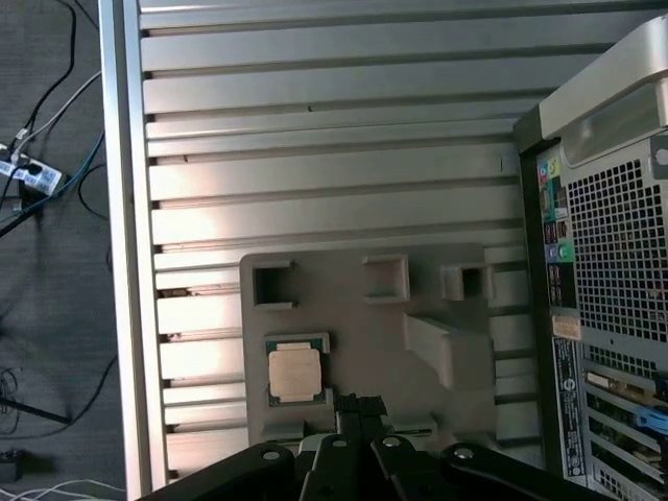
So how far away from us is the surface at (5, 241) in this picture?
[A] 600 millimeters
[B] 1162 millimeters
B
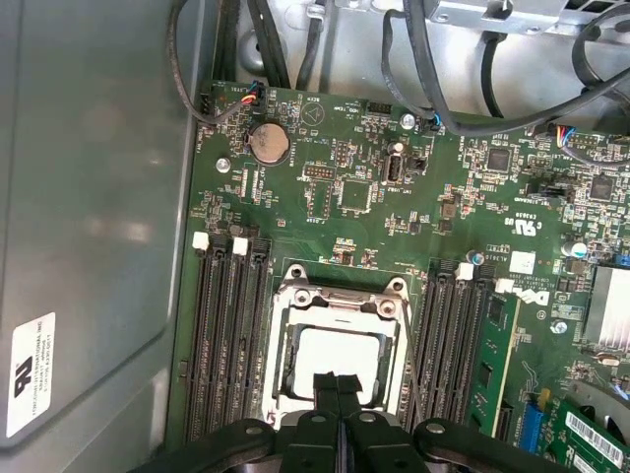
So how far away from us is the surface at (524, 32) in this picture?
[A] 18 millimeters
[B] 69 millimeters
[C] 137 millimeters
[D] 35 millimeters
C
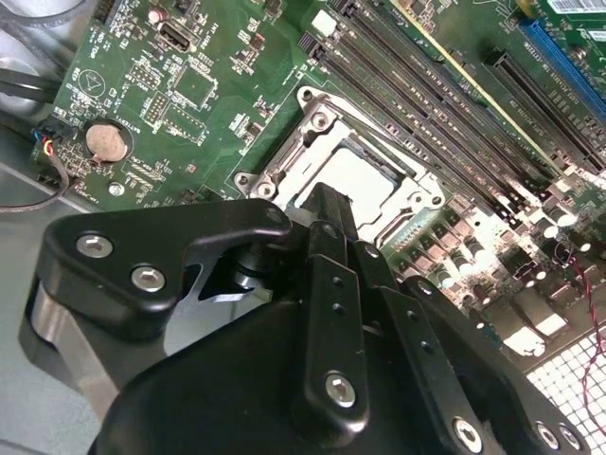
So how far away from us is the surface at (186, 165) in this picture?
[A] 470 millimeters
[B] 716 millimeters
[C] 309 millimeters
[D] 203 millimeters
D
